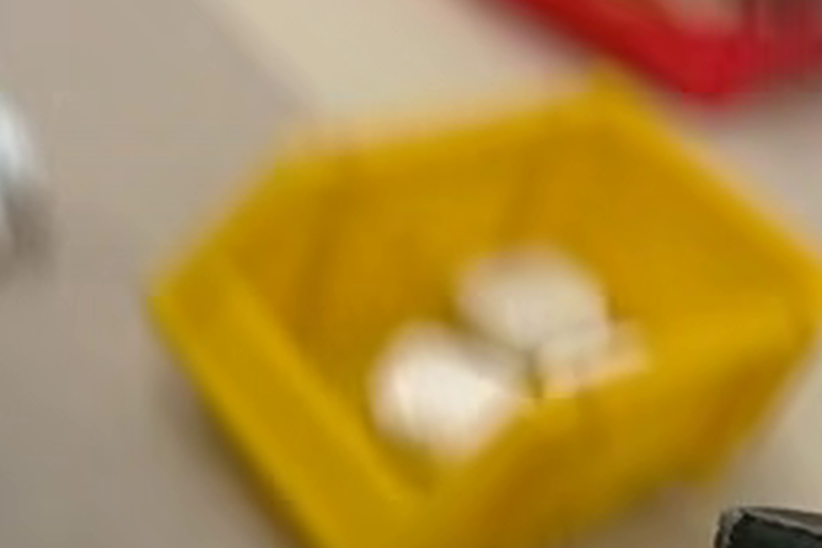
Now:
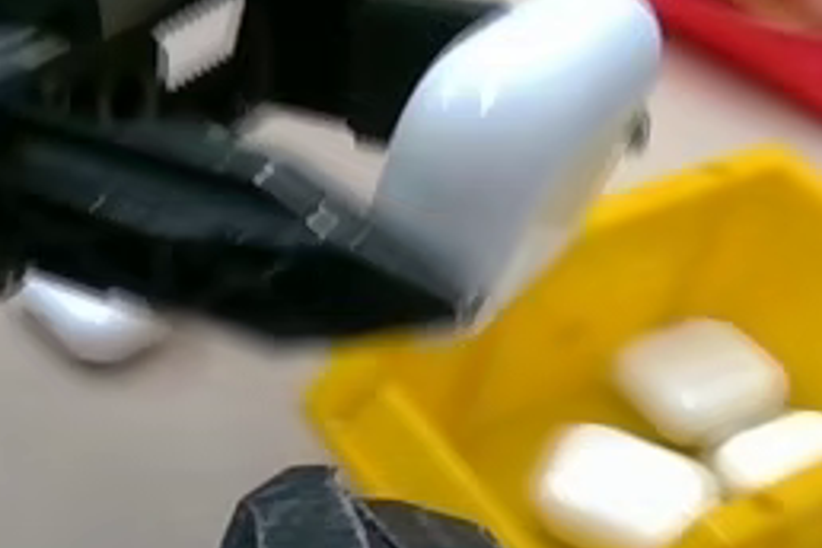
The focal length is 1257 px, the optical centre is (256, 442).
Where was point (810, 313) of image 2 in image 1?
[635, 248]
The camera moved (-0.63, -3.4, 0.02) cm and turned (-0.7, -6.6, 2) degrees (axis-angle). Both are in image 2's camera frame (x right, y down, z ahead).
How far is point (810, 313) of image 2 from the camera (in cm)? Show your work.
In image 1: (635, 248)
Lens distortion: small
Corrected for the turn = (635, 248) rotated by (0.7, 6.6, -2) degrees = (793, 207)
Parallax in y = 207 - 313 = -106 px
Pixels from centre = 207 - 442 = -235 px
Depth = (focal length * move down - pixels from centre * move ahead) / parallax = (1257 * (-3.4) - (-235) * 0.02) / (-106) = (-4273.8 - (-4.7)) / (-106) = -4269.1 / (-106) = 40.3 cm
